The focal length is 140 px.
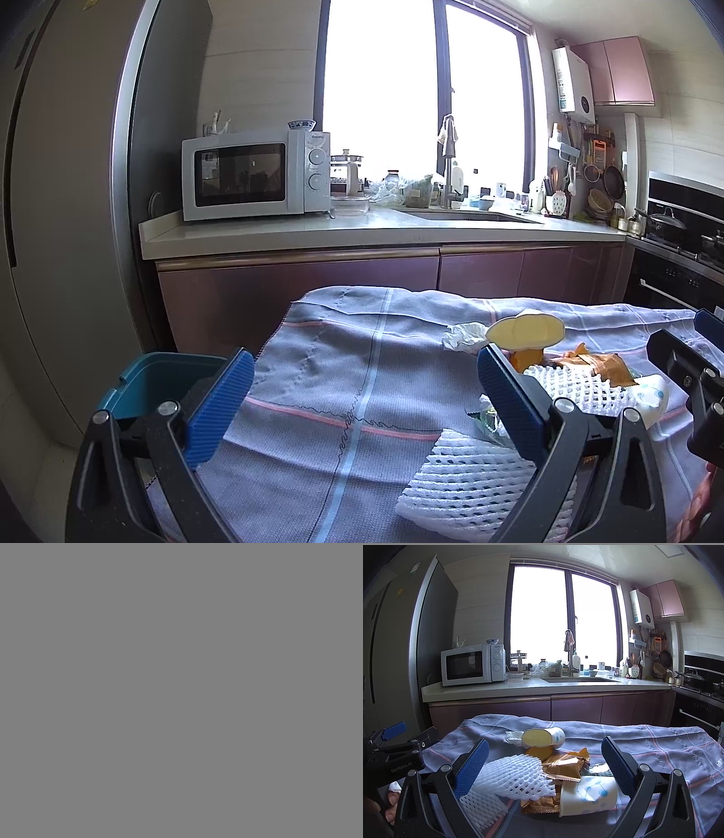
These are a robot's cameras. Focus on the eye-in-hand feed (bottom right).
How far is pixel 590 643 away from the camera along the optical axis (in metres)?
1.458

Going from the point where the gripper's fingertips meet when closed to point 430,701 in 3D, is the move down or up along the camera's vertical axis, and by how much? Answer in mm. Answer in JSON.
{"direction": "up", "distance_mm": 38}

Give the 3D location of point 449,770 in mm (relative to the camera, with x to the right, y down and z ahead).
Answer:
(-52, 39, 56)

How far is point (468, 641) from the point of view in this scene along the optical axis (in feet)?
3.371

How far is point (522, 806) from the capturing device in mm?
155

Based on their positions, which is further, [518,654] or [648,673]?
[648,673]

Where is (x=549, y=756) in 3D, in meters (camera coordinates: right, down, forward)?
(0.012, 0.120, 0.284)

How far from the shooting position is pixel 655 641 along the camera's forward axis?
1.387m

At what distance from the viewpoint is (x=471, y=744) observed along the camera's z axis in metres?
0.322

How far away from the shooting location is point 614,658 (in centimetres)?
158.0

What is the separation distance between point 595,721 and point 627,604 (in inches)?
65.86

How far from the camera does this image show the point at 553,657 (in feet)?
4.285

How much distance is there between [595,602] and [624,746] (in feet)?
5.775

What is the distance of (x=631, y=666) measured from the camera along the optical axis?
4.644 feet

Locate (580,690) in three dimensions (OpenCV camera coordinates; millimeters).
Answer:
(206, -62, 771)

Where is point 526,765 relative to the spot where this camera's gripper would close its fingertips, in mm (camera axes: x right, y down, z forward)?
(-28, 58, 58)

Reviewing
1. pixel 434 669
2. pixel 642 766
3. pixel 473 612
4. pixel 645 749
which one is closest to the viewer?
pixel 642 766

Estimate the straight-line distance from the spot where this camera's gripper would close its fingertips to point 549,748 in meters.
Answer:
0.171

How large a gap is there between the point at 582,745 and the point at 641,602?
2039 mm

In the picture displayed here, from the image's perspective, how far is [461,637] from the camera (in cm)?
100.9

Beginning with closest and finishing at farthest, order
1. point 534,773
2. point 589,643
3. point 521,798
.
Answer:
point 521,798, point 534,773, point 589,643

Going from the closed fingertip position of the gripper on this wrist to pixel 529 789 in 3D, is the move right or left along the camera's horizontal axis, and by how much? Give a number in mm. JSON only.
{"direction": "left", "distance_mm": 19}

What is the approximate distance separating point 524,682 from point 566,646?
1.471 feet

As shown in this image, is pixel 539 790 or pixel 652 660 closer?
pixel 539 790

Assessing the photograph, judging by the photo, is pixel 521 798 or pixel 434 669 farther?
pixel 434 669

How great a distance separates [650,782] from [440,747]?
422mm

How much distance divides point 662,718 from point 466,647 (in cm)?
194.6
